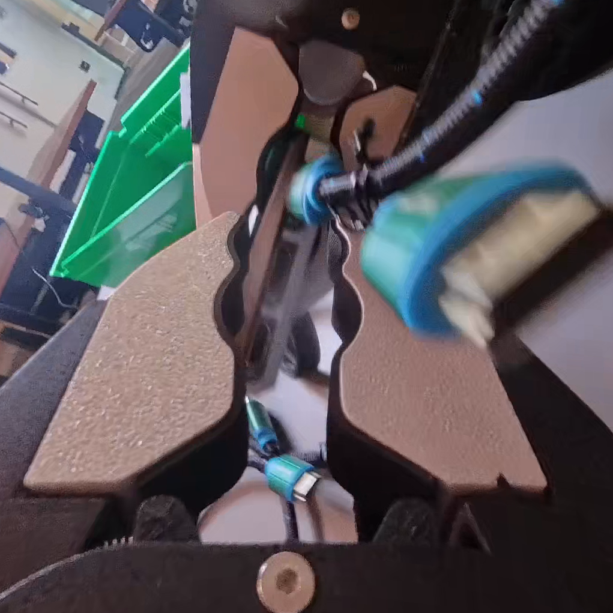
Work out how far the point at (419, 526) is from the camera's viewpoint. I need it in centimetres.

6.2cm

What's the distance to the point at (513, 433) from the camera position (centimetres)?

7.4cm

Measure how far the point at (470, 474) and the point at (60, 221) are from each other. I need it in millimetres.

2463mm

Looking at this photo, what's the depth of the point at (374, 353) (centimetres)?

8.5cm

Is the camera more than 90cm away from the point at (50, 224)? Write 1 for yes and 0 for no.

1

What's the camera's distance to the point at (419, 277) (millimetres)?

72mm

